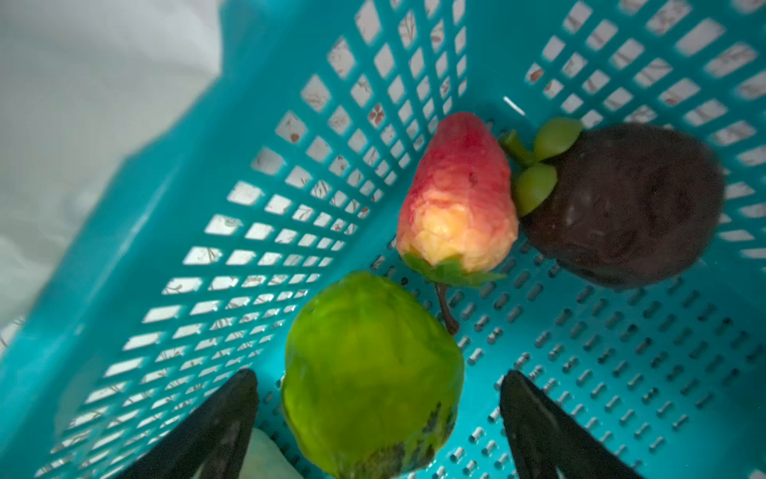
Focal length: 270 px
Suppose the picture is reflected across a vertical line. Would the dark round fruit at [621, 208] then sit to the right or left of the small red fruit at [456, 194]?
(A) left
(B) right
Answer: A
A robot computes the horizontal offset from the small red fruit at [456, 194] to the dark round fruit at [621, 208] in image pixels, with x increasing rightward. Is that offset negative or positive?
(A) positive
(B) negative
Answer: A
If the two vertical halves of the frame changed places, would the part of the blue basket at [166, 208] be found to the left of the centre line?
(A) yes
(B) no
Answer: B
